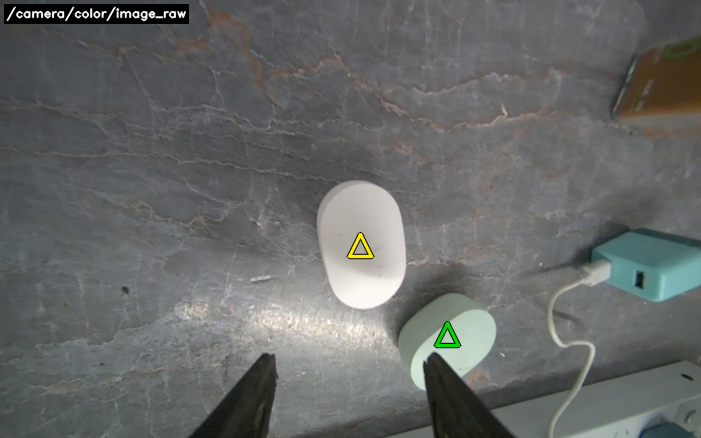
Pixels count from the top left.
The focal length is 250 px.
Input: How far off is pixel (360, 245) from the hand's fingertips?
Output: 46 millimeters
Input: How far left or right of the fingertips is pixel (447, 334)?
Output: Right 56 millimeters
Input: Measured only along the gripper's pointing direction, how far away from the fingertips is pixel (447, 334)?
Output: 34 millimeters
